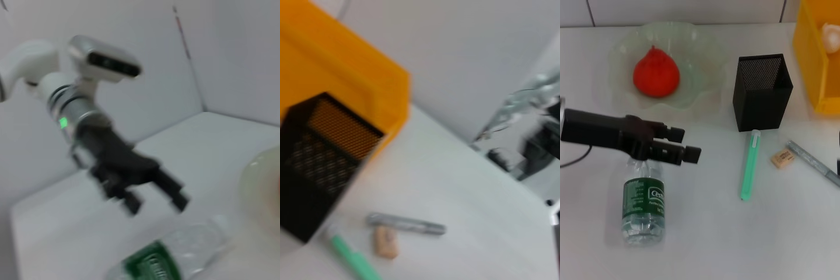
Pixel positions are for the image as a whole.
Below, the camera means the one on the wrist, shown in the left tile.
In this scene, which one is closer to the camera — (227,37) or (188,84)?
(227,37)

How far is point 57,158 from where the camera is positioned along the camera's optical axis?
0.935 m

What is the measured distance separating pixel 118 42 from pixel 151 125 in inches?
9.66

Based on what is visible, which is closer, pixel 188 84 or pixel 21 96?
pixel 21 96

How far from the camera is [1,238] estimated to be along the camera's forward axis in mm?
935

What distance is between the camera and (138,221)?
62.2 cm

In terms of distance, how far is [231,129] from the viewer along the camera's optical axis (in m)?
0.858

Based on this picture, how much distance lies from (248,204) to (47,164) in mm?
559

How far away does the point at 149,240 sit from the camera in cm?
55.7

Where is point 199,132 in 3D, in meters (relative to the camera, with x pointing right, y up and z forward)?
(0.155, 0.020, 0.909)

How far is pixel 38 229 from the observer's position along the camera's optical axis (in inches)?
28.63

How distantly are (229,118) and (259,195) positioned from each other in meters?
0.421

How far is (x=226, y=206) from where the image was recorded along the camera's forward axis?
566mm

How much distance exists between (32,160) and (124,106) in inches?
10.96

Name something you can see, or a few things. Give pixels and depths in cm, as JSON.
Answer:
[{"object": "bottle", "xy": [167, 260], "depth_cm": 41.9}]

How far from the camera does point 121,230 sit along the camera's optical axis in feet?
2.010

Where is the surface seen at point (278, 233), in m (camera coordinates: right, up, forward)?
(0.183, -0.124, 0.467)

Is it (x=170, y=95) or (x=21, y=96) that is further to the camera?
(x=170, y=95)
